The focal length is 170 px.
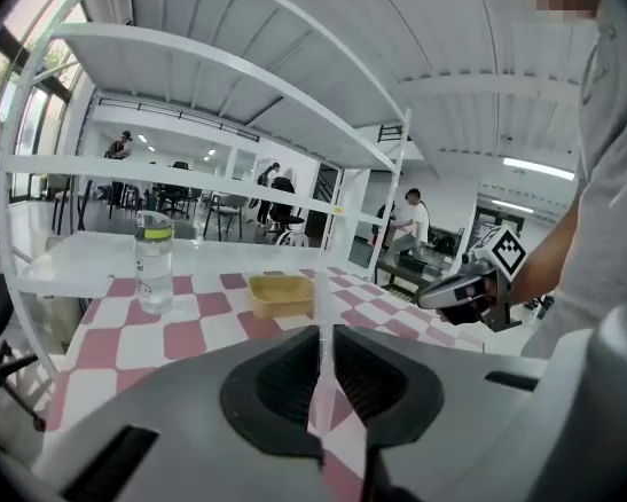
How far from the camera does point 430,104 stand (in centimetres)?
164.6

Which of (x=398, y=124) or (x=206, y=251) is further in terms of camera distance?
(x=398, y=124)

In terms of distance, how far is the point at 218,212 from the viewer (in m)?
2.164

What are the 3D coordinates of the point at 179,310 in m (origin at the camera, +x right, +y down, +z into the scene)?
(-0.257, 0.115, 0.282)

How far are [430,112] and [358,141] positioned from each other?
7.619ft

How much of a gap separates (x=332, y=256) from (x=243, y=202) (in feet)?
5.268

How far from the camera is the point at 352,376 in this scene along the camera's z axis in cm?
8.3

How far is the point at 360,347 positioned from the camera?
0.078 m

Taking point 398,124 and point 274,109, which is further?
point 398,124

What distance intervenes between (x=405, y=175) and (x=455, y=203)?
1.503m

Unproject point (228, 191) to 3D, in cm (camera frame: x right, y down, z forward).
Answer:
(-28.2, -19.3, 52.8)

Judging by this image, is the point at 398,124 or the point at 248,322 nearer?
the point at 248,322

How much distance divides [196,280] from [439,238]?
465.6cm

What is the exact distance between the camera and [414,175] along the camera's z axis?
3908 mm

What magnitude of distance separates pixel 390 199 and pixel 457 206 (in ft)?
12.357

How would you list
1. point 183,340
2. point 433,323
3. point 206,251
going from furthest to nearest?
point 206,251
point 433,323
point 183,340

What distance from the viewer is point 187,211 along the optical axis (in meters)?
3.341

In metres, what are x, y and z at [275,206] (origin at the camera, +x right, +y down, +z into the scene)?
(-0.690, -0.795, 3.047)

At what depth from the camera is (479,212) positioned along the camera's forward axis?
393.0 cm

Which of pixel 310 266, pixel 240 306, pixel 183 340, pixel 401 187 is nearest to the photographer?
pixel 183 340

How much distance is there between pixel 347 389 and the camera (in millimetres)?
85

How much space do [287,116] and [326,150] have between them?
0.484 metres

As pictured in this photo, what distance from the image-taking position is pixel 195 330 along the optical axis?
0.251 m
